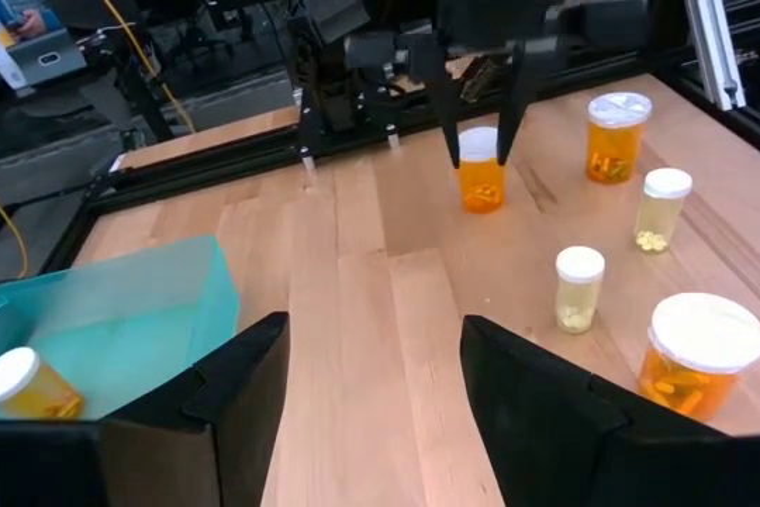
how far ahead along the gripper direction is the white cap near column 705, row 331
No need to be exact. Roughly 10 cm ahead of the tips.
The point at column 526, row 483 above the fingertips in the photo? No.
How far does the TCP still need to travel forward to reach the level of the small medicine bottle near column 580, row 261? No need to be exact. Approximately 17 cm.
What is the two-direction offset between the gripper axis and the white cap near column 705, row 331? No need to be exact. The gripper should go 17 cm right and 6 cm down.
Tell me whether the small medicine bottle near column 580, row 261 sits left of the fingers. No.
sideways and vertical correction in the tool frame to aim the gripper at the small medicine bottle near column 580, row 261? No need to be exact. You'd move 14 cm right and 4 cm down.
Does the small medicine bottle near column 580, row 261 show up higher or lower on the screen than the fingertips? In the photo, the small medicine bottle near column 580, row 261 appears higher than the fingertips.
